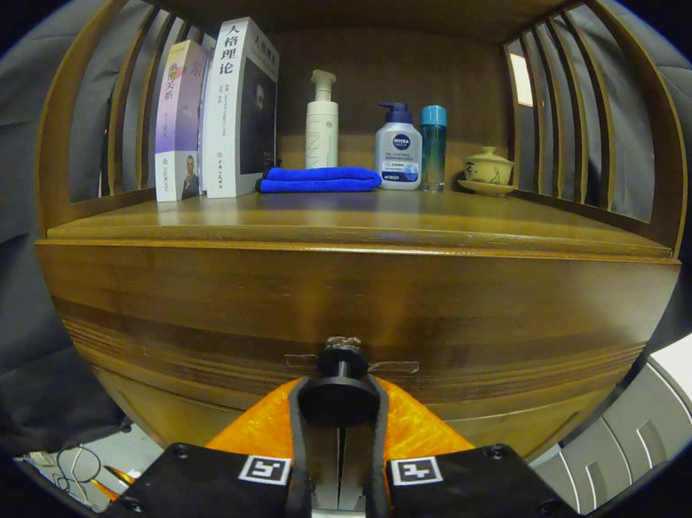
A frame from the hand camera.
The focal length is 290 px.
Prompt: What's the distance from my viewpoint to pixel (x=504, y=239) (inches)?
Response: 5.2

Prompt: Tell me which of pixel (x=248, y=451) and the white pump bottle located at (x=322, y=121) is more distant from the lens.
Response: white pump bottle located at (x=322, y=121)

Prompt: Estimate the camera's range to the drawer located at (x=357, y=340). I need it in inches.
Response: 5.8

Prompt: Would pixel (x=571, y=168) be farther from the viewpoint than pixel (x=382, y=272)?
Response: Yes.

Prompt: Which has more distance from the camera: pixel (x=477, y=456) or the folded blue cloth located at (x=320, y=179)?
Response: folded blue cloth located at (x=320, y=179)

Prompt: What's the depth of pixel (x=188, y=193) in this frame (inches)?
Response: 11.5

Prompt: i need the depth for pixel (x=497, y=79)
I need it in inches.
Response: 14.5

Prompt: Can you measure the white pump bottle located at (x=322, y=121) to the folded blue cloth located at (x=320, y=179) (inches)?
Response: 4.2

